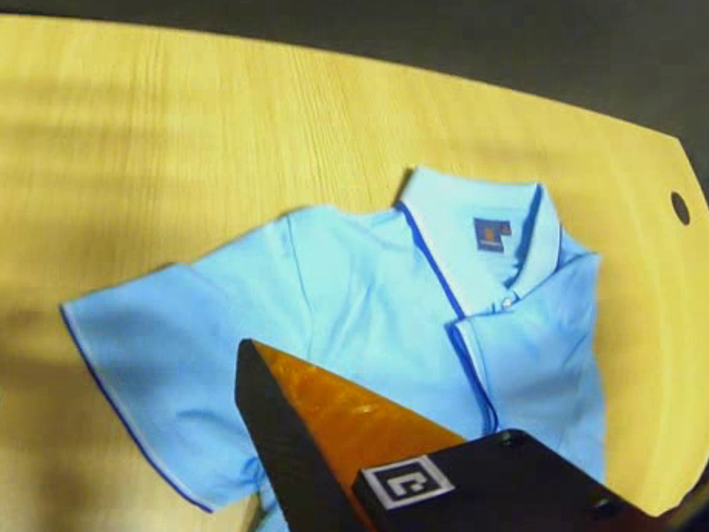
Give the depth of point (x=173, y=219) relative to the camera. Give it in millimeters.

291

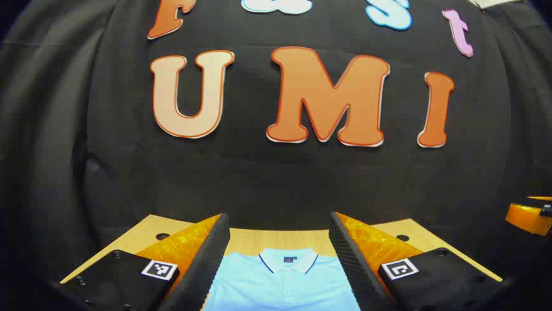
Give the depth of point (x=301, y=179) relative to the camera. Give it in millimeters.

649

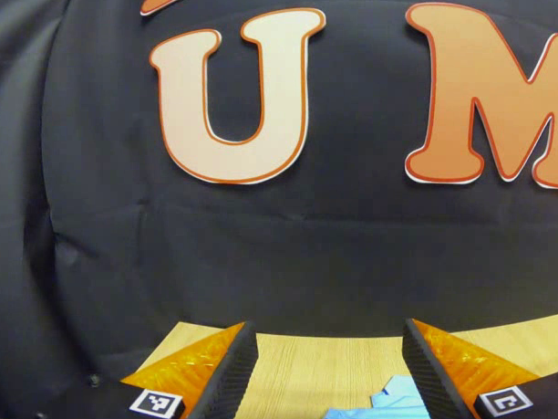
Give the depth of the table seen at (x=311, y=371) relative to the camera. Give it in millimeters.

480

